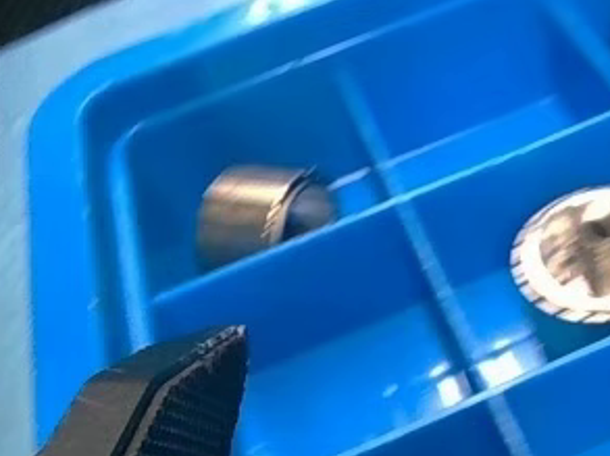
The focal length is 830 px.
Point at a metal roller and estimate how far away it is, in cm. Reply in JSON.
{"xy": [259, 207], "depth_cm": 18.5}
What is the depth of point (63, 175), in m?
0.177
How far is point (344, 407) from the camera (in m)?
0.185
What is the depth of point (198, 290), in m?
0.171
